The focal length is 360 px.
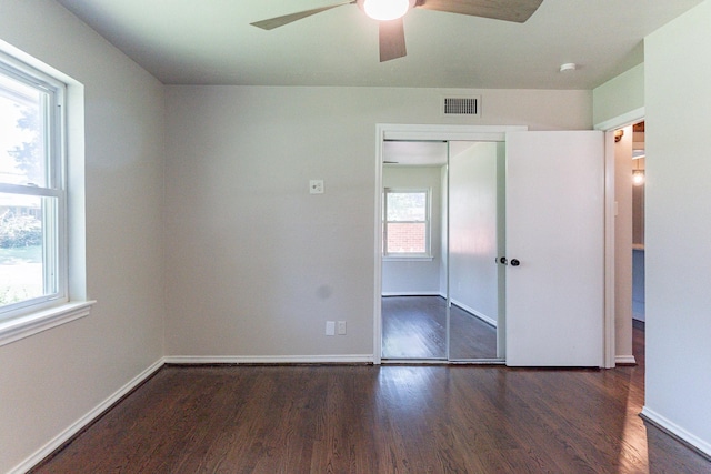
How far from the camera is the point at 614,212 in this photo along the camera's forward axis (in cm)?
308

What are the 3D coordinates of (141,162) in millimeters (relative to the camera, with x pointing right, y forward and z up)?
(-1631, 2744, 568)

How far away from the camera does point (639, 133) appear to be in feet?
13.5

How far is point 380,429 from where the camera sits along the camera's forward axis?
2137 mm

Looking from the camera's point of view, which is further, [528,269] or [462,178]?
[462,178]

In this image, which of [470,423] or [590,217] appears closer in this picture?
[470,423]

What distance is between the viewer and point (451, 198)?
12.2 feet

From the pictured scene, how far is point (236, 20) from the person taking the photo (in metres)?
2.10

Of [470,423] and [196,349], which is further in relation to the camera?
[196,349]

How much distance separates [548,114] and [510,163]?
1.99 feet

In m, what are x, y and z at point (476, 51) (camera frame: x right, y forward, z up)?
(0.82, 2.46, 1.27)

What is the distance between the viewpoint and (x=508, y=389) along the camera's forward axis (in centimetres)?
268

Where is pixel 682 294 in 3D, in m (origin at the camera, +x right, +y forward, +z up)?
(1.87, 2.05, -0.33)

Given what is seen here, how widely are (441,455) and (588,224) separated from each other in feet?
7.34

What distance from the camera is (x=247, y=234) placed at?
310 centimetres

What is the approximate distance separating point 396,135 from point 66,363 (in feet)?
9.06

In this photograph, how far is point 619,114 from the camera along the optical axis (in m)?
2.82

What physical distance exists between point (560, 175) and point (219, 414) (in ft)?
10.3

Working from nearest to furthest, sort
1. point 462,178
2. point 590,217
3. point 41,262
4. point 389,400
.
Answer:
1. point 41,262
2. point 389,400
3. point 590,217
4. point 462,178

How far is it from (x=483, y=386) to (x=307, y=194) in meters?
2.08

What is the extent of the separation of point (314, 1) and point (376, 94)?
1.25 m

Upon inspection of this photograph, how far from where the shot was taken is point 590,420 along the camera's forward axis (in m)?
2.24

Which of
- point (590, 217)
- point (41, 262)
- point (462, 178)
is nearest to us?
point (41, 262)
